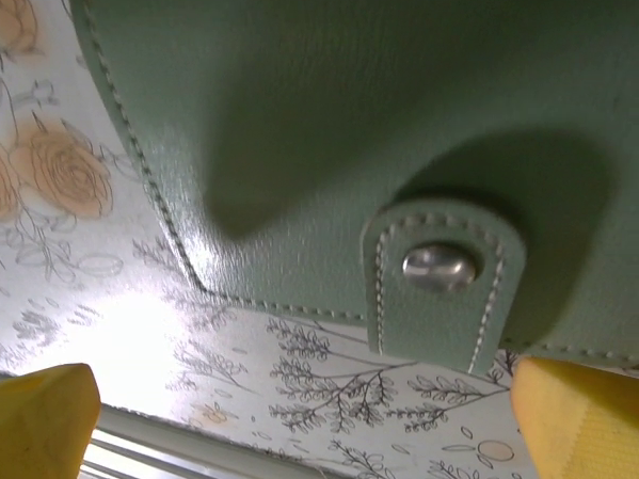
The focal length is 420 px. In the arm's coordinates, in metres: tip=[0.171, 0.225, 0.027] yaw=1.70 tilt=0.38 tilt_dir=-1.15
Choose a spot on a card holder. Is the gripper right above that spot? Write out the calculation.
Card holder: at (319, 127)
Going straight down, the gripper lands at: (330, 323)
Gap right in the image ~ 0.004 m
Gap up in the image ~ 0.059 m
Image right, in the arm's axes = (cos(yaw), sin(yaw)) = (cos(1.70), sin(1.70)) = (-0.129, 0.992)
Image up, in the arm's axes = (-sin(yaw), cos(yaw)) = (-0.992, -0.129)
Move = gap right * image right + gap up * image up = 0.004 * (-0.129, 0.992) + 0.059 * (-0.992, -0.129) = (-0.059, -0.004) m
Target = tip + move = (0.171, 0.225) + (-0.059, -0.004) = (0.112, 0.221) m
Length of the move = sqrt((-0.059)**2 + (-0.004)**2) = 0.059 m
Lined up (within 0.02 m)? 0.059 >= 0.02, so no
